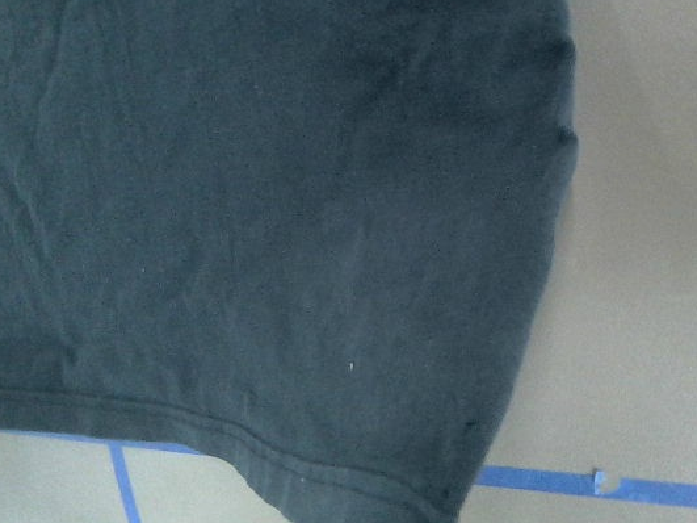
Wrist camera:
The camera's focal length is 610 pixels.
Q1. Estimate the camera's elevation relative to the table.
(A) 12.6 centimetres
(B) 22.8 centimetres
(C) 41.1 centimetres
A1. B

